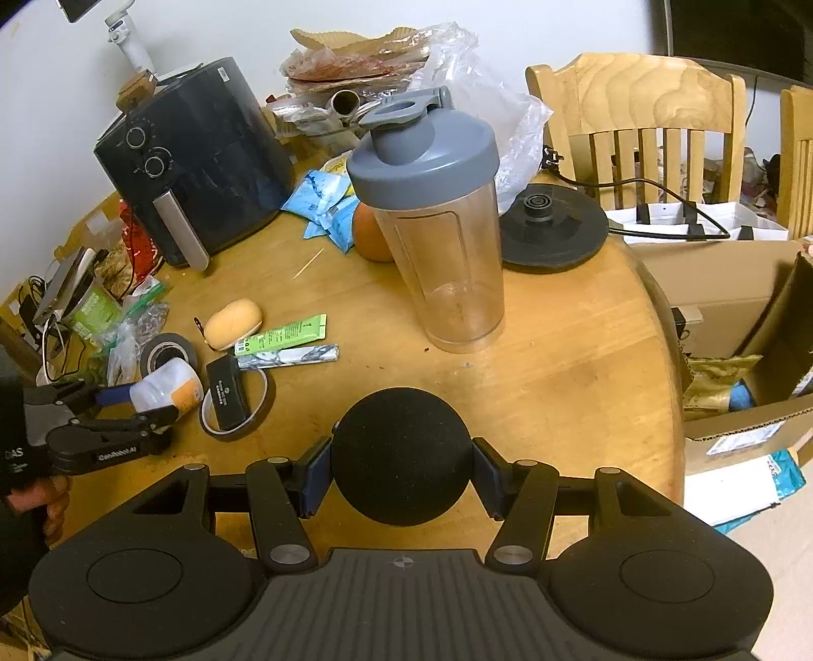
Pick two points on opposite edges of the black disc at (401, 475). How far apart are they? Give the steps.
Physical size ≈ 4.9 cm
Endpoints: (401, 388), (401, 525)
Size in the image = 525 - 388 = 137 px
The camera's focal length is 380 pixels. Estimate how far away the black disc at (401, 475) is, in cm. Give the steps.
Distance from the camera = focal length * physical size / size in the image = 380 * 4.9 / 137 = 13.6 cm
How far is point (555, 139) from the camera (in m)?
0.411
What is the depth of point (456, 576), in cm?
5.2
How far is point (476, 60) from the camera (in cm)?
39.3
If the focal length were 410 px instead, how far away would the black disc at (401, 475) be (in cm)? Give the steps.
Distance from the camera = focal length * physical size / size in the image = 410 * 4.9 / 137 = 14.7 cm
